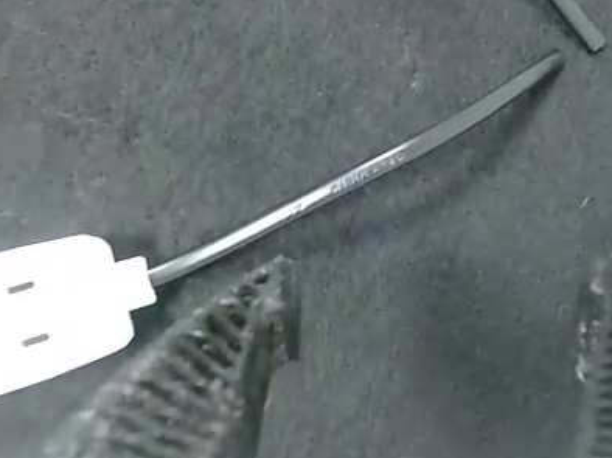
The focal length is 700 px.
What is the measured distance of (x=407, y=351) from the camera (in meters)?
0.181

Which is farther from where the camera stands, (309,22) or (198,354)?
(309,22)

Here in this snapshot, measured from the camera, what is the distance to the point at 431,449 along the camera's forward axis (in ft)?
0.588

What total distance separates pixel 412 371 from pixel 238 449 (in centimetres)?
8.9

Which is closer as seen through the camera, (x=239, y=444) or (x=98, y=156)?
(x=239, y=444)

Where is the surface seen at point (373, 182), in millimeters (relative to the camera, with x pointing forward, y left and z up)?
(184, -18, 12)

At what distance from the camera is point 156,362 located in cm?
10.3

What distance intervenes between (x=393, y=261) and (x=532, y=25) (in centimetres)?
7.6

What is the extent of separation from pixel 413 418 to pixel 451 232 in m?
0.048

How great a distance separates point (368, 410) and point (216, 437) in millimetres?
91

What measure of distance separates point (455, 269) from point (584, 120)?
0.055 m

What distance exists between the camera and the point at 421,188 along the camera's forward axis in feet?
0.603

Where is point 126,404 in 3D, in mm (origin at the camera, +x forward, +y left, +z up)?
(96, 23, -23)

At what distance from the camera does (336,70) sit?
0.607 feet

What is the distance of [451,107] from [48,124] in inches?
4.08

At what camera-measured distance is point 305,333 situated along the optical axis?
180 millimetres

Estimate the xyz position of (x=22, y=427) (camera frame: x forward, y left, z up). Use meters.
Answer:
(0.177, 0.067, -0.047)

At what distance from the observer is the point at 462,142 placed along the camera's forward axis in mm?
185

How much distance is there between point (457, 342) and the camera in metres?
0.181

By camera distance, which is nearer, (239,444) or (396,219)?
(239,444)

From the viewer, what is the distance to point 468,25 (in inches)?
7.38
